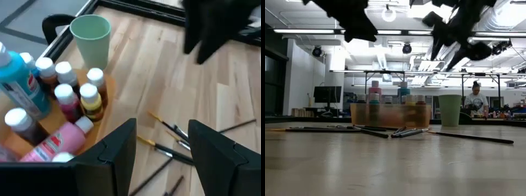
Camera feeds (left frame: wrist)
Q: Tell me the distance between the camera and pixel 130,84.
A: 0.428 m
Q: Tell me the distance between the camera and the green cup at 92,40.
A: 0.352 m
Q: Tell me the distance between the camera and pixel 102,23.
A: 0.397 m
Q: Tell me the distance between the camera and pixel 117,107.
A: 0.390 m
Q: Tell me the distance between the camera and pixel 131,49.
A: 0.496 m
